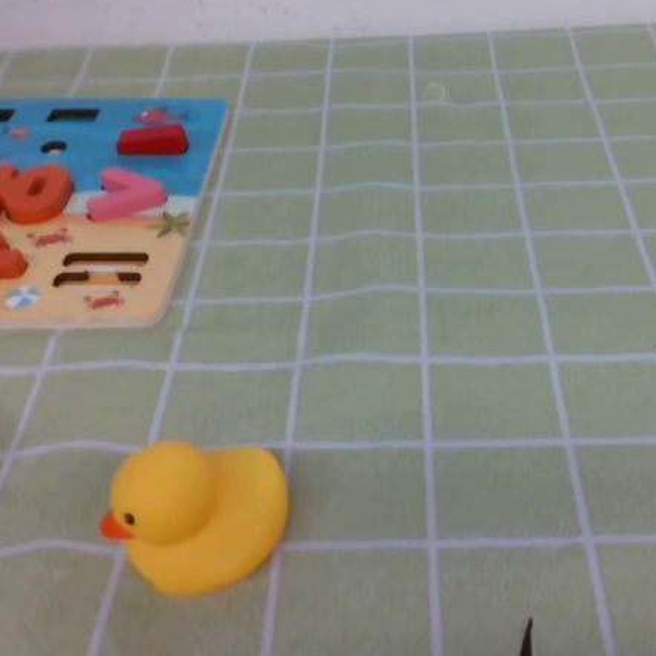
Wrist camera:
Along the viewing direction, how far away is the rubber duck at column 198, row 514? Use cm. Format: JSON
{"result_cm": 28}
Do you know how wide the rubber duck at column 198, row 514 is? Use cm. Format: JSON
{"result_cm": 6}
